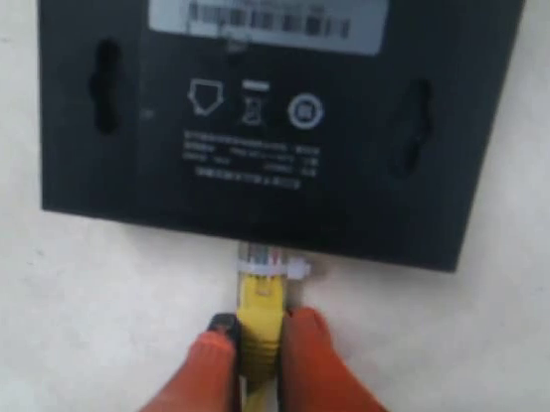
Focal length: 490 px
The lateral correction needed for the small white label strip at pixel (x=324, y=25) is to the right.
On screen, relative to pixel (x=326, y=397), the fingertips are higher.
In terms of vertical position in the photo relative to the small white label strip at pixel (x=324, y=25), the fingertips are further down.
